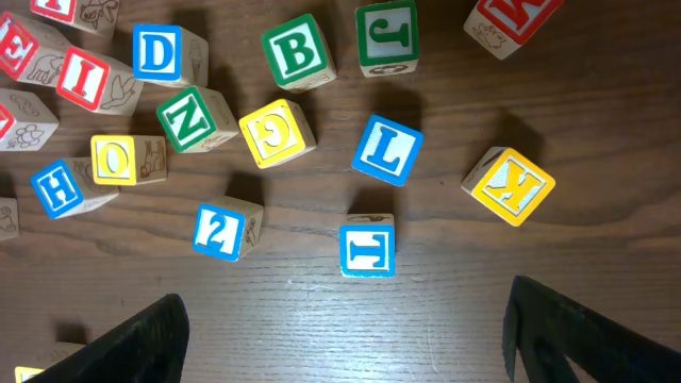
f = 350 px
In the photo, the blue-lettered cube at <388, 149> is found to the right of the gripper.
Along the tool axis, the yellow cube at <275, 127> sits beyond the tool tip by 11.3 cm.
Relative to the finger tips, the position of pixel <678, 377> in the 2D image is lower.
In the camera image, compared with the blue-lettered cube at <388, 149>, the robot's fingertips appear lower.
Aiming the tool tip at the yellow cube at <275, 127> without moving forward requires 3.5 cm to the left and 2.4 cm up.
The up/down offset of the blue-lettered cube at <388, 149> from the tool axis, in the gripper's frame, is 1.5 cm up.
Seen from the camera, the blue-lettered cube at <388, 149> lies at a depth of 18.0 cm.
